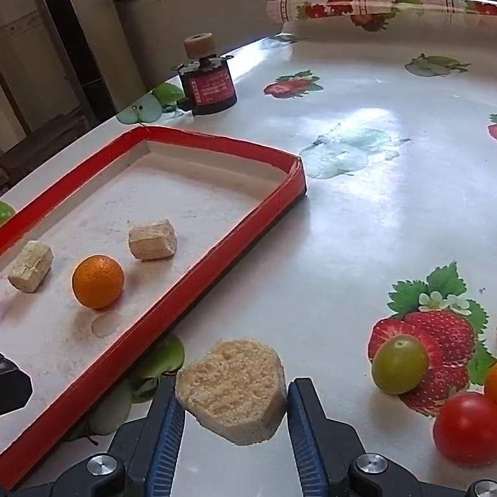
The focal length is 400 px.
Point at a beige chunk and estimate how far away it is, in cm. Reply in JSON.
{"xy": [235, 391], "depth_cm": 10.6}
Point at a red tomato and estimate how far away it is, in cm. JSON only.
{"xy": [470, 429], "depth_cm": 13.0}
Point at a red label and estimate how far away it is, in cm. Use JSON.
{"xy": [209, 87], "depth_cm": 40.8}
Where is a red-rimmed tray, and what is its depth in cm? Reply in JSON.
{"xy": [198, 182], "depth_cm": 32.8}
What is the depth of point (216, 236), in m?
0.276
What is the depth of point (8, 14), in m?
1.519
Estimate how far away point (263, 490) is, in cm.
16.0
